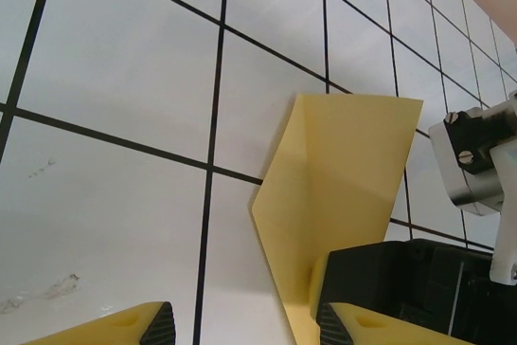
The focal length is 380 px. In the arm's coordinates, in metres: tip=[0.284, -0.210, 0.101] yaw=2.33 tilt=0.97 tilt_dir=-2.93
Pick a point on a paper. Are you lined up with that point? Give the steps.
Paper: pixel (339, 172)
Going straight down, the gripper lands at: (118, 314)
Gap right in the image ≈ 0.131 m
Gap up in the image ≈ 0.089 m
Image right, in the arm's axes = (cos(yaw), sin(yaw)) = (cos(2.33), sin(2.33)) = (-0.688, 0.725)
Image up, in the arm's axes = (-sin(yaw), cos(yaw)) = (-0.725, -0.688)
Move = gap right × image right + gap up × image up = 0.131 × (-0.688, 0.725) + 0.089 × (-0.725, -0.688) = (-0.155, 0.034) m
Goal = tip + move = (0.284, -0.210) + (-0.155, 0.034) = (0.129, -0.176) m
Distance to move = √((-0.155)² + 0.034²) = 0.159 m
Lined up (within 0.02 m)? 0.159 ≥ 0.02, so no
